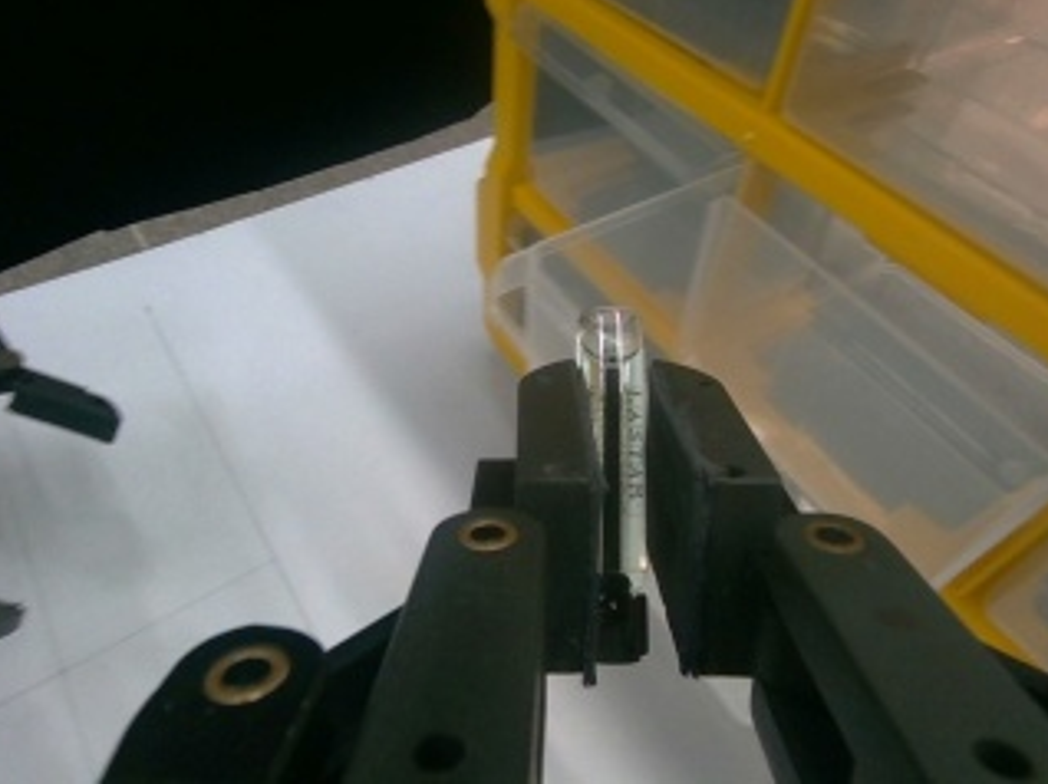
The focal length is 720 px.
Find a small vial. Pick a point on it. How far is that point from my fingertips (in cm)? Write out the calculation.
Where the fingertips would meet: at (605, 429), depth ≈ 11.2 cm
Small vial: at (611, 357), depth ≈ 8.9 cm
Ahead = object depth − fingertip depth = 8.9 − 11.2 = -2.3 cm
Right of the fingertips ≈ -0.1 cm
Down from the fingertips ≈ -1.0 cm
Distance = √(ahead² + right² + down²) = √((-2.3)² + (-0.1)² + (-1.0)²) = 2.5 cm
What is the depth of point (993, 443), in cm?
18.9
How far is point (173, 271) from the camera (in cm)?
44.9
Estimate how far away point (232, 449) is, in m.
0.371
